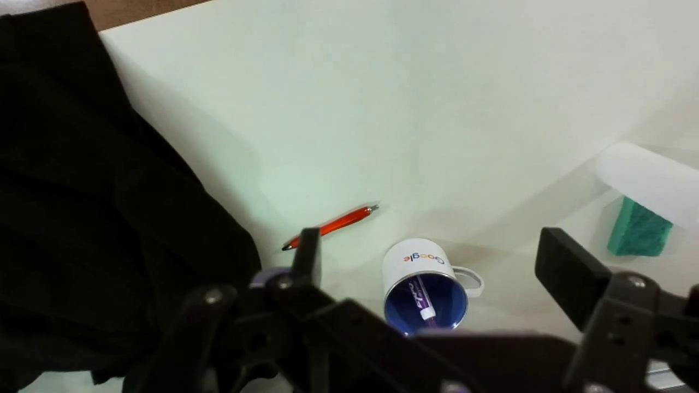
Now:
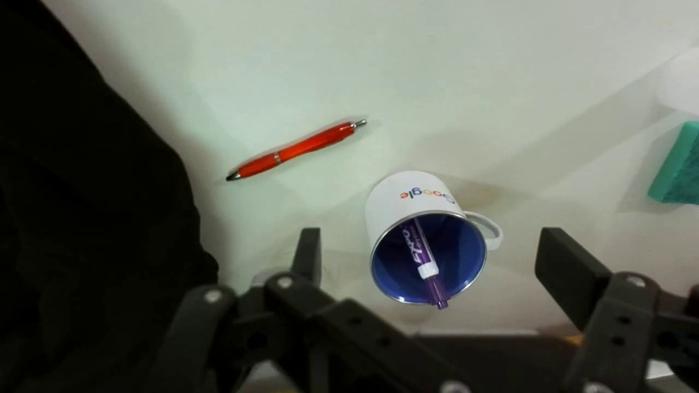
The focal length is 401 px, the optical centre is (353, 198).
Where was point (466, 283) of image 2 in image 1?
[454, 324]
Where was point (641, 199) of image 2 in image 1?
[602, 253]
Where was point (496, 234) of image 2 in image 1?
[479, 284]
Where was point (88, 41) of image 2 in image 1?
[196, 165]
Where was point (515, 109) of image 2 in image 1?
[488, 192]
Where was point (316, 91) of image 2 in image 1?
[342, 187]
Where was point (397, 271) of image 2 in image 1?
[405, 313]
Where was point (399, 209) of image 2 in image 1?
[402, 270]
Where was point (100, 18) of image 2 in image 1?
[204, 152]
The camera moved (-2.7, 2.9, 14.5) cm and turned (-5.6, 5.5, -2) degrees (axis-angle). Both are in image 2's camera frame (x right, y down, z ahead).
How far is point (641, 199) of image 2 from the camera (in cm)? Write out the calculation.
Match in image 1: (602, 253)
Lens distortion: small
With the camera's turn undone = (602, 253) rotated by (5.6, -5.5, 2) degrees = (548, 219)
Shift in x = 548 - 641 = -93 px
Pixels from centre = 548 - 353 = 195 px
Depth = (focal length * move right - pixels from centre * move ahead) / shift = (401 * (-2.7) - 195 * 14.5) / (-93) = (-1082.7 - 2827.5) / (-93) = -3910.2 / (-93) = 42.0 cm
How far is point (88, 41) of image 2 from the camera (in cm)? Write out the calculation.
Match in image 1: (196, 165)
Lens distortion: small
With the camera's turn undone = (196, 165) rotated by (5.6, -5.5, 2) degrees = (149, 116)
Shift in y = 116 - 41 = 75 px
Pixels from centre = 116 - 198 = -82 px
Depth = (focal length * move down - pixels from centre * move ahead) / shift = (401 * 2.9 - (-82) * 14.5) / 75 = (1162.9 - (-1189)) / 75 = 2351.9 / 75 = 31.4 cm
